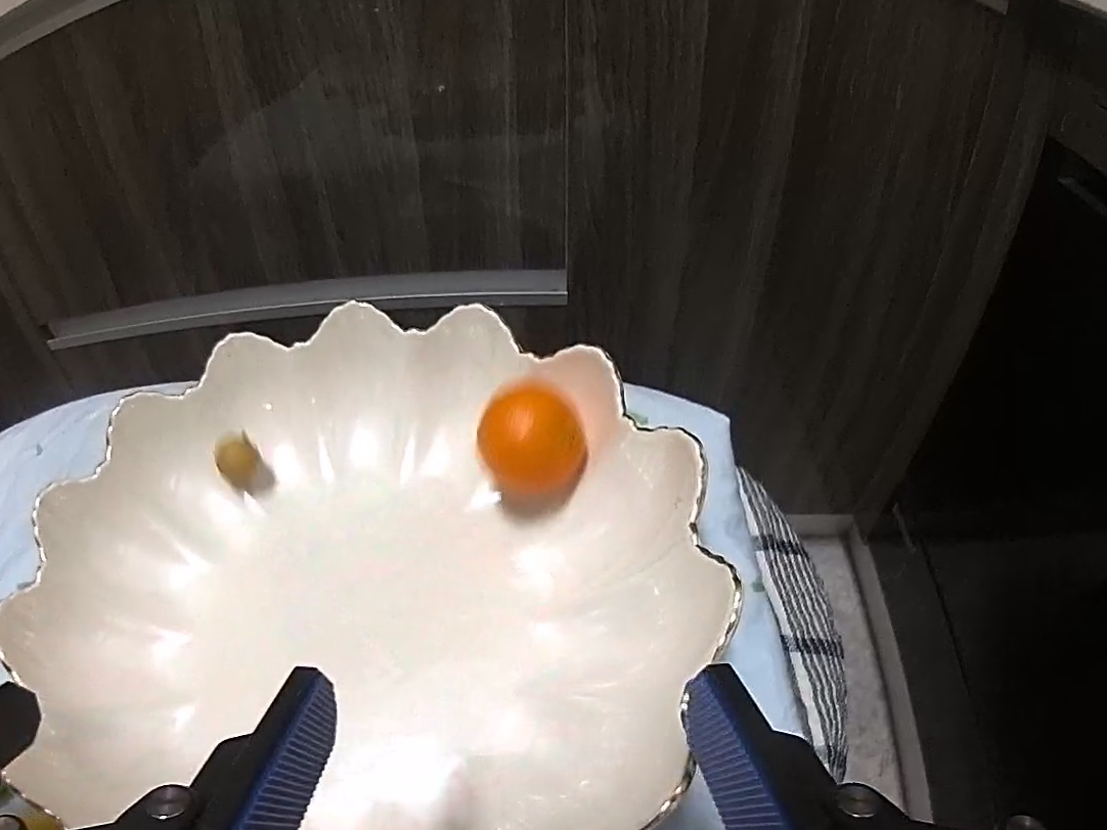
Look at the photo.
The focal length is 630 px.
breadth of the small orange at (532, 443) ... 4.2cm.
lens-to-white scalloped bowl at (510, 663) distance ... 24.6cm.
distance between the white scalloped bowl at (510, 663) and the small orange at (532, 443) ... 8.8cm.
